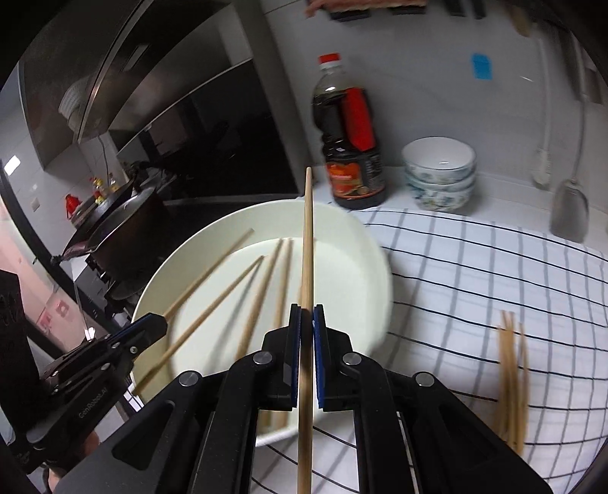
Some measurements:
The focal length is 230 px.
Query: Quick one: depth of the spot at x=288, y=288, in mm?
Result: It's roughly 267 millimeters from the lens.
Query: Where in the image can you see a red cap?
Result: x=329, y=59
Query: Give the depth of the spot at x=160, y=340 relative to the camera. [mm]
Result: About 245 millimeters.
